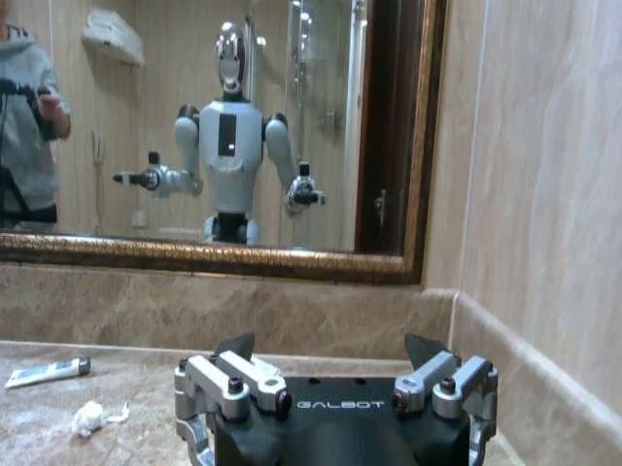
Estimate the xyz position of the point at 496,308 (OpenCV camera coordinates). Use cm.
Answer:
(29.4, 8.2, 51.0)

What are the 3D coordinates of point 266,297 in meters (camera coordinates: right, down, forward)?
(-0.104, 0.092, 0.679)

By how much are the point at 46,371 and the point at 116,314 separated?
134 mm

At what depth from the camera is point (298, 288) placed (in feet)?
2.224

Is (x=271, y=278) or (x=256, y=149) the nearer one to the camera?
(x=271, y=278)

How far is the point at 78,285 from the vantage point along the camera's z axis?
65.4cm

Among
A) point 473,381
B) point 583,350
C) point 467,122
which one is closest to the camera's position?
point 473,381

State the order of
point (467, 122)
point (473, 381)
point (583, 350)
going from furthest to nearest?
1. point (467, 122)
2. point (583, 350)
3. point (473, 381)

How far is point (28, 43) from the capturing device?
58.93 inches

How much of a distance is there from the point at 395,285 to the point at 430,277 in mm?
82

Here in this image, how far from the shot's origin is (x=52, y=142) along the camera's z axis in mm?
1617

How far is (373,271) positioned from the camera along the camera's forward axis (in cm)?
65.1

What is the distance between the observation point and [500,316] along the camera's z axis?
0.499m

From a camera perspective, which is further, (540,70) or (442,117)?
(442,117)

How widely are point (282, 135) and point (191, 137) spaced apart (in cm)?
41.7

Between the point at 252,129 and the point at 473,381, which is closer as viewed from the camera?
the point at 473,381

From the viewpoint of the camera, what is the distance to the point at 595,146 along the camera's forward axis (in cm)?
36.9

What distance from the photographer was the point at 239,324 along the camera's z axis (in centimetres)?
68.1

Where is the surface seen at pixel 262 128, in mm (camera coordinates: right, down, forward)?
(-248, -400, 1491)

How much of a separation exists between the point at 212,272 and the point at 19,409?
0.339 metres

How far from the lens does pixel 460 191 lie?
62.5cm

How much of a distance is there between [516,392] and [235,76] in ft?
4.456

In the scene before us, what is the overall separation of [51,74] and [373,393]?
2.108 metres
